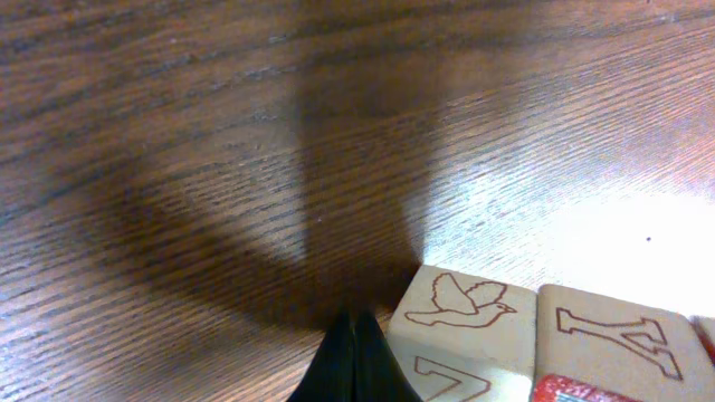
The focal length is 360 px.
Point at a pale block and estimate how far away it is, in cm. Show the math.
Location: (463, 324)
Endpoints: (388, 332), (534, 336)
Apparent size = √((534 − 388)² + (336 − 332)²) = 146 px
True size ≈ 3.2 cm
Depth = focal length × true size / apparent size = 360 × 3.2 / 146 = 7.9 cm
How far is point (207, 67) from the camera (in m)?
0.061
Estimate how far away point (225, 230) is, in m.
0.072
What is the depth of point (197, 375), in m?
0.080
